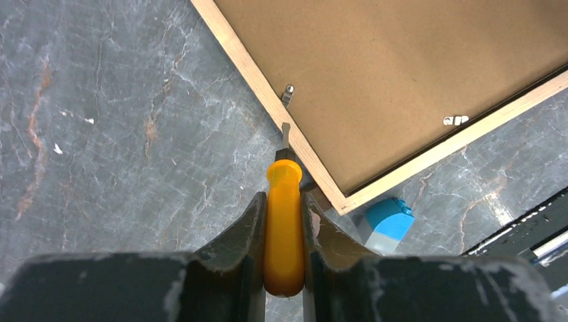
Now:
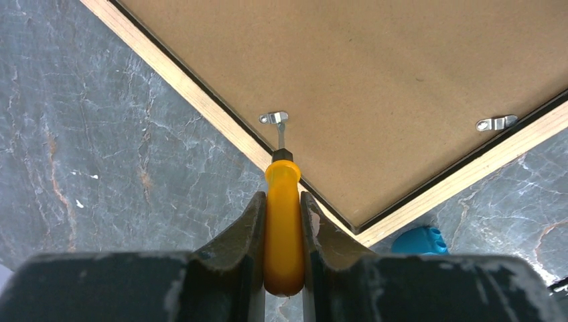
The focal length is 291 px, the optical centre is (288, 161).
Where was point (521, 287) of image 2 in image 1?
on the gripper
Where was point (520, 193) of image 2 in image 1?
[459, 176]
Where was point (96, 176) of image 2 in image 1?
[91, 120]
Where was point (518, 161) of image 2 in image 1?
[461, 152]
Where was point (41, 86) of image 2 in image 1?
[56, 14]
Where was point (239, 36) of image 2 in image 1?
[288, 15]
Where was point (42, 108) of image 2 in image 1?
[49, 37]
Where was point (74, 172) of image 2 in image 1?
[64, 113]
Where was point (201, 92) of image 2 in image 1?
[246, 54]
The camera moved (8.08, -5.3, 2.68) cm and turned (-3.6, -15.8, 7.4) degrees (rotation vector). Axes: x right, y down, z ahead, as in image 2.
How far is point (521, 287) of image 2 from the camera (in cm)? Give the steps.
In image 1: it moves with the camera, so can't triangulate
Depth ≈ 3.2 cm
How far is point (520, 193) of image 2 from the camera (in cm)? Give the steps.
In image 1: (459, 176)
Lens distortion: small
With the camera's turn undone = (459, 176) rotated by (3.6, 15.8, -7.4) degrees = (591, 125)
Parallax in x = 591 - 520 = 71 px
Pixels from centre = 591 - 288 = 303 px
Depth = (focal length * move right - pixels from centre * move ahead) / parallax = (291 * 8.08 - 303 * 2.68) / 71 = (2351.28 - 812.04) / 71 = 1539.24 / 71 = 21.7 cm
